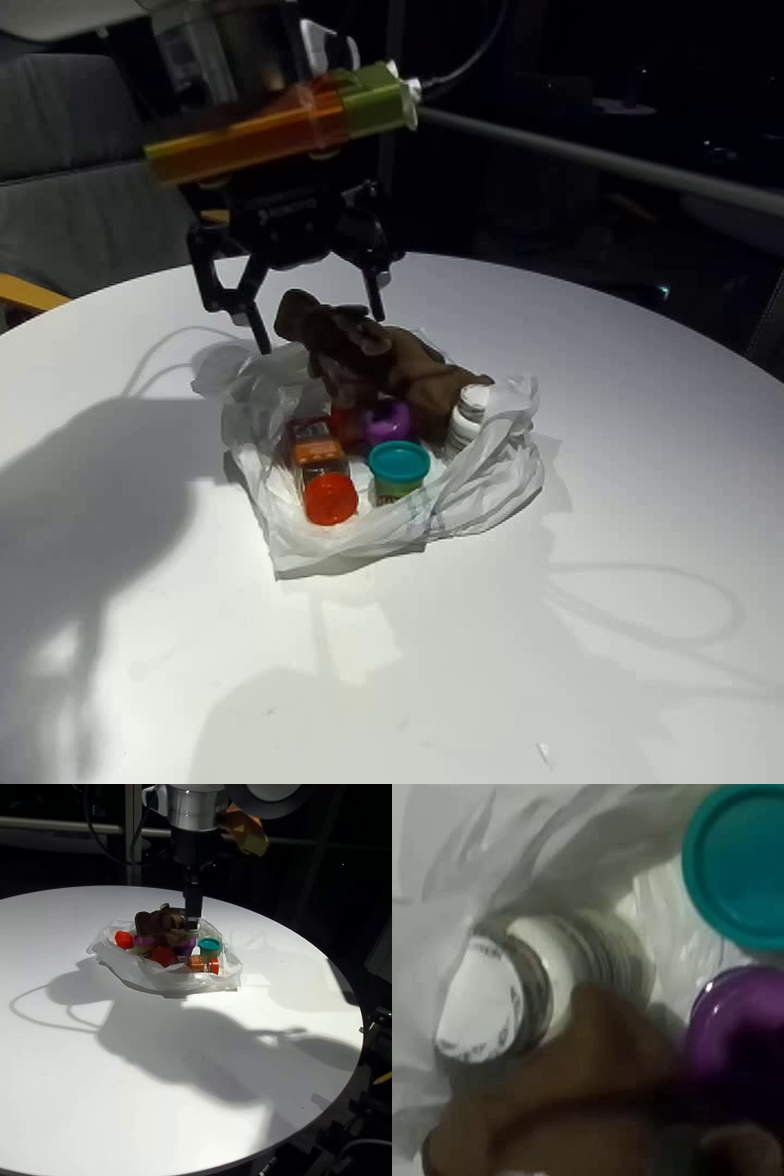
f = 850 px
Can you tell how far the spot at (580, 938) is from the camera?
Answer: 0.293 m
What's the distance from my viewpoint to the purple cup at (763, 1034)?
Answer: 0.254 m
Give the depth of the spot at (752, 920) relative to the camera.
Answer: 0.252 m
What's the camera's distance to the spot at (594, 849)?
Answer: 0.288 m
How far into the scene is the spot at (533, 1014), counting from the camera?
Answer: 0.263 m
